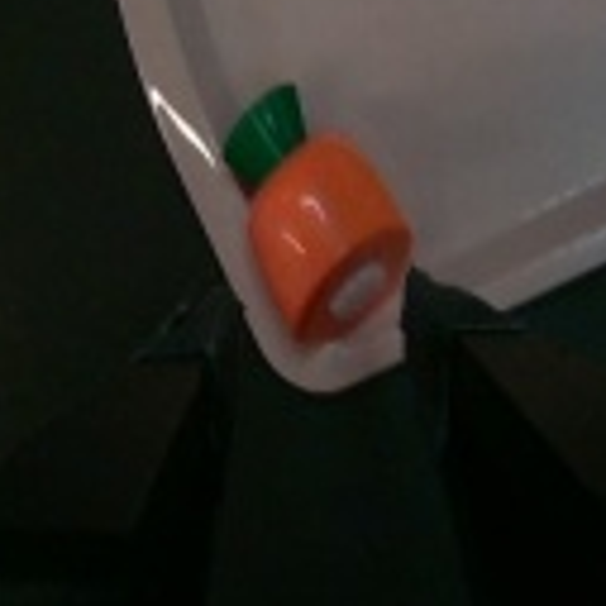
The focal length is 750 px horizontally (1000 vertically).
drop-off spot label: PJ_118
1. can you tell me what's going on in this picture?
a dark gripper is at the corner of a pale tray that has a toy carrot piece with a green top lying in it.
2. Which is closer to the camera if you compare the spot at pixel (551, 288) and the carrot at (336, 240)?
the carrot at (336, 240)
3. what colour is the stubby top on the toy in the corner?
dark green
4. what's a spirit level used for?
it's used to check whether a surface is level or upright.
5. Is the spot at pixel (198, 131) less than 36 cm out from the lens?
yes
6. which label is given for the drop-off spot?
the drop-off spot is labelled PJ_118.
